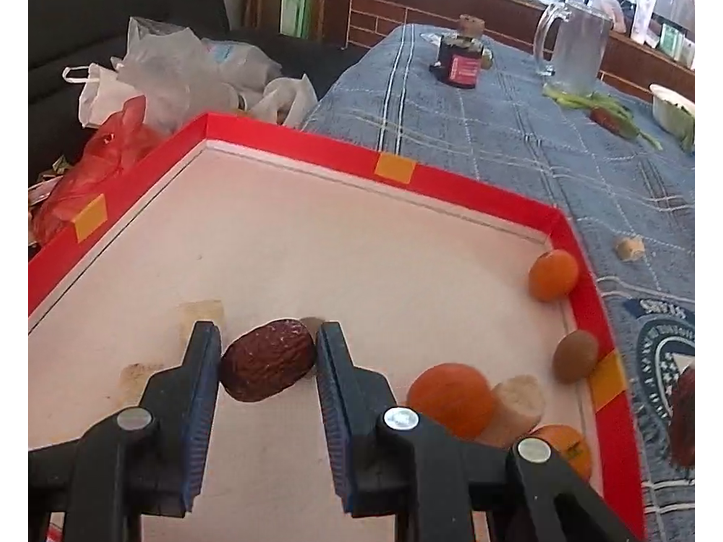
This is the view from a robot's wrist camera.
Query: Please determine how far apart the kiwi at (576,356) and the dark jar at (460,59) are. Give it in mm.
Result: 425 millimeters.
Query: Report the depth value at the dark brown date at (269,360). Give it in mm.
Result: 112 millimeters.
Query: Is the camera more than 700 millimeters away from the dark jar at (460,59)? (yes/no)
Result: No.
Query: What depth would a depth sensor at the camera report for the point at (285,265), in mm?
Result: 222 millimeters.
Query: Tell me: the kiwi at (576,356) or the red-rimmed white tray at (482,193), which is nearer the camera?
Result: The kiwi.
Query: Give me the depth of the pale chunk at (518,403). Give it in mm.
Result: 160 millimeters.
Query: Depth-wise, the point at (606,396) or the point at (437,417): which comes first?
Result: The point at (437,417).
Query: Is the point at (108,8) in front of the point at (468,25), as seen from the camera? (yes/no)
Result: No.
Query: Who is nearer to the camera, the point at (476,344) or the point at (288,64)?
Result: The point at (476,344).
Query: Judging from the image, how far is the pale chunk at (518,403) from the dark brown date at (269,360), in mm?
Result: 101 millimeters.
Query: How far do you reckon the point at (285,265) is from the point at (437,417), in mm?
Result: 111 millimeters.
